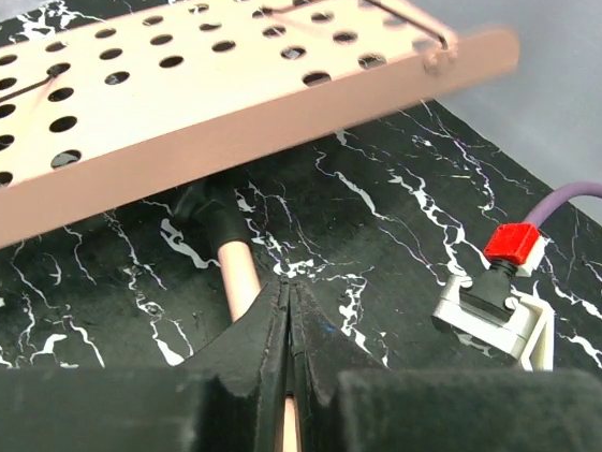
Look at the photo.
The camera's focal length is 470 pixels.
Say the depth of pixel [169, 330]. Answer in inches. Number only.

12.3

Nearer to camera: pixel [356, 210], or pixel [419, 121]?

pixel [356, 210]

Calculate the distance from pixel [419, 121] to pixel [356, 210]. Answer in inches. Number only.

5.0

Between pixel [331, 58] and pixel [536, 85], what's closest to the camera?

pixel [331, 58]

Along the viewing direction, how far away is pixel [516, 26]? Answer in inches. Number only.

15.9

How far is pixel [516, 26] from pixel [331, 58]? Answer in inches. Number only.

8.1

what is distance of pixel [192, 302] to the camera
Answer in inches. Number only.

12.8

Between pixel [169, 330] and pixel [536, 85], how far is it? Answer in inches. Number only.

14.8

